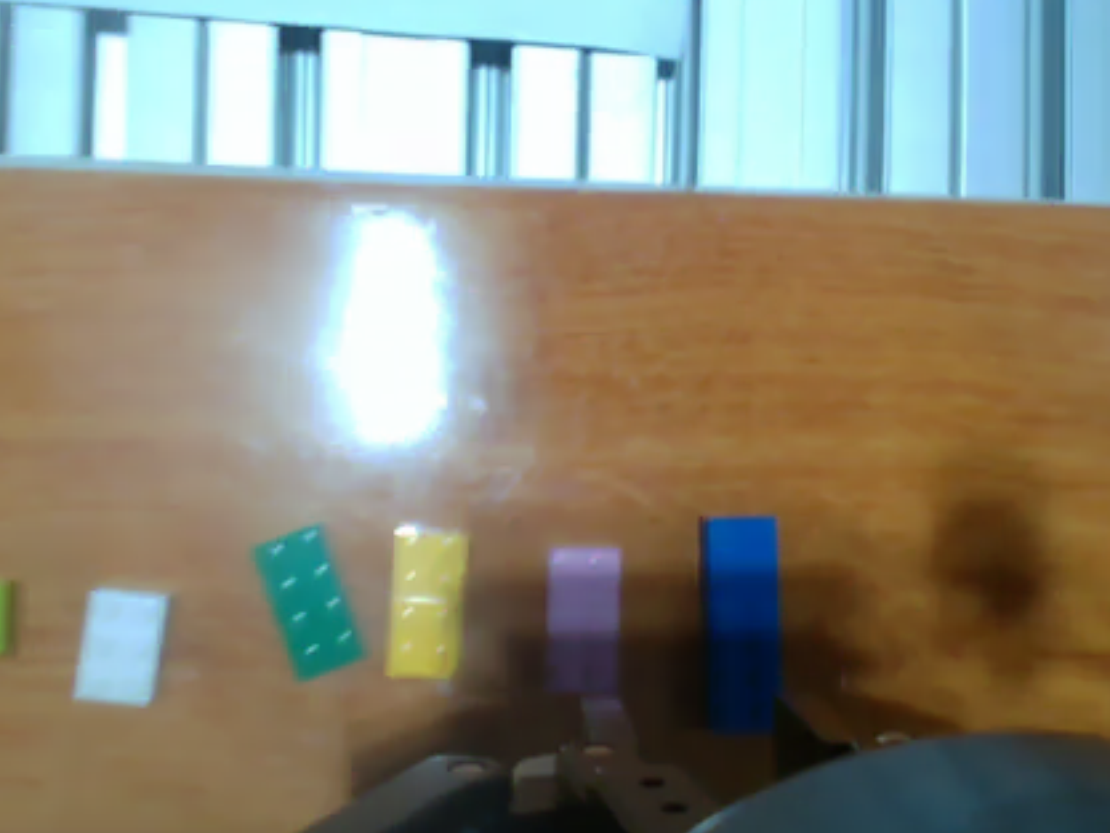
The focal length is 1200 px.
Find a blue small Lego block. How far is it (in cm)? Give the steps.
Position in the image: (736, 538)
Edges: (738, 517), (744, 732)
Apparent span = √((744 - 738)² + (732 - 517)²) = 215 px
True span ≈ 4.9 cm
Depth = focal length · true span / apparent span = 1200 · 4.9 / 215 = 27.3 cm
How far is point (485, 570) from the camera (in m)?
0.280
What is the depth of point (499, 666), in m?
0.280
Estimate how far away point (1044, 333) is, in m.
0.291
